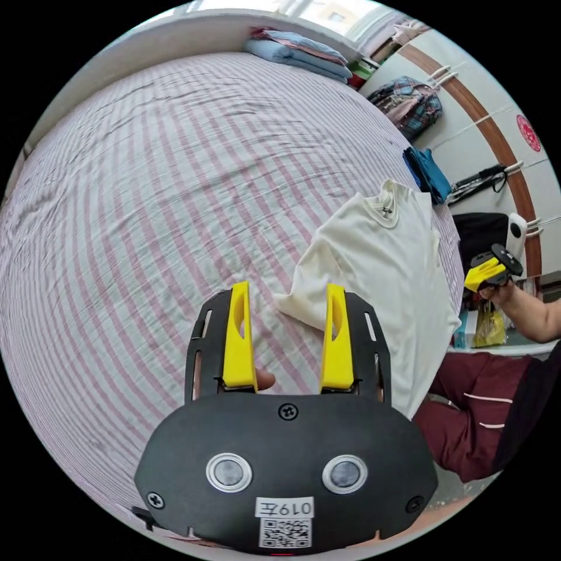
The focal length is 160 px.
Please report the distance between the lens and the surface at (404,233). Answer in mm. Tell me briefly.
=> Looks like 480 millimetres.
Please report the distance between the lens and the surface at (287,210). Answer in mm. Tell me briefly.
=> Looks like 341 millimetres.
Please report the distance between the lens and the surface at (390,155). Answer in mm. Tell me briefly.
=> Looks like 579 millimetres.
